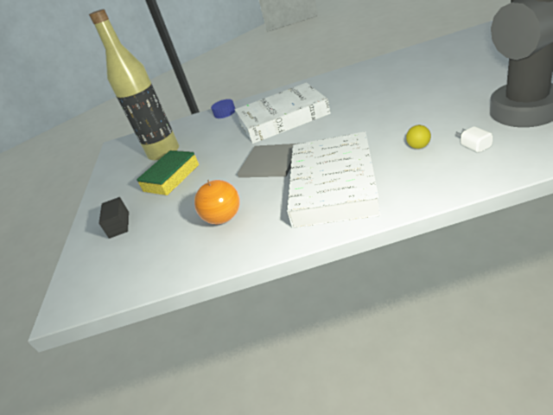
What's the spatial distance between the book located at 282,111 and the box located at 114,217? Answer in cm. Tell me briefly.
Best guess: 39.4 cm.
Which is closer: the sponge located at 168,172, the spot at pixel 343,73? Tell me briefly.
the sponge located at 168,172
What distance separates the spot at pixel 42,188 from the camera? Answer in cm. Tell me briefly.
Close to 239.7 cm.
